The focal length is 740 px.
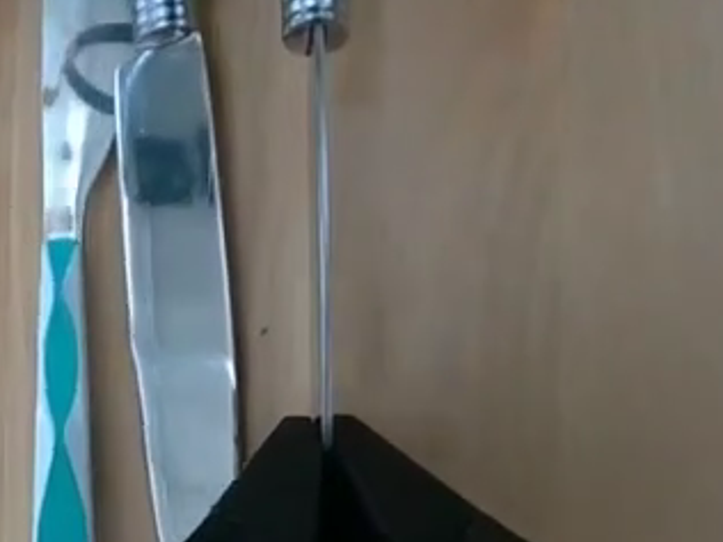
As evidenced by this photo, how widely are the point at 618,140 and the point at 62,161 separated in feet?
0.29

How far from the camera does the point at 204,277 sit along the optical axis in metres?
0.12

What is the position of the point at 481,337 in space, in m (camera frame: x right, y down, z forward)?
(0.017, 0.010, 0.110)

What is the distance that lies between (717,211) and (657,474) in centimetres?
3.6

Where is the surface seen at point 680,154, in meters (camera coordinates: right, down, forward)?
(0.042, -0.015, 0.108)

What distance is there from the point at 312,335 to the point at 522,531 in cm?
4.1

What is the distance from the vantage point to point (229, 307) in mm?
116

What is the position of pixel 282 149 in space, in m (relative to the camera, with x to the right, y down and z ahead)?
(-0.013, -0.019, 0.119)

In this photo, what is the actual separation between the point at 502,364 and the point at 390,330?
0.055 ft

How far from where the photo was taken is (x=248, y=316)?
11.7 cm

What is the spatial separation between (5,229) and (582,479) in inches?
4.06

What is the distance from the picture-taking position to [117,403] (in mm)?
119

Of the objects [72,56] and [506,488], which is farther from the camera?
[72,56]

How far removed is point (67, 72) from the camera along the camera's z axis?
127 mm

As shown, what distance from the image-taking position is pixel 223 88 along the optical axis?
122mm

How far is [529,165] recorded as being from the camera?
11.2cm

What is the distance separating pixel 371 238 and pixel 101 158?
4.9 cm

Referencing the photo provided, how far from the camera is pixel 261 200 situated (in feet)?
0.39

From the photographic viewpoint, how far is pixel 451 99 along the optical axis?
11.5 centimetres
